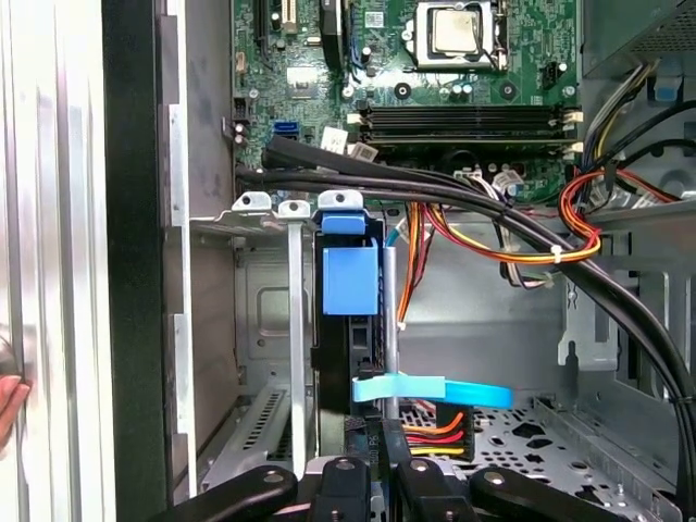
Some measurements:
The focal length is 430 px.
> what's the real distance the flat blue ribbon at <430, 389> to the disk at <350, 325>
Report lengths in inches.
1.5 inches
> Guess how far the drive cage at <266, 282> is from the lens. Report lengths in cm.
31.9 centimetres
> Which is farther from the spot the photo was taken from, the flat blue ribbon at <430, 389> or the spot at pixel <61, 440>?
The spot at pixel <61, 440>
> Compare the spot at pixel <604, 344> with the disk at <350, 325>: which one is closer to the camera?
The disk at <350, 325>
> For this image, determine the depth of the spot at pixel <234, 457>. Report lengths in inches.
8.1 inches
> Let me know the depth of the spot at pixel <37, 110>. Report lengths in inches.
12.6 inches
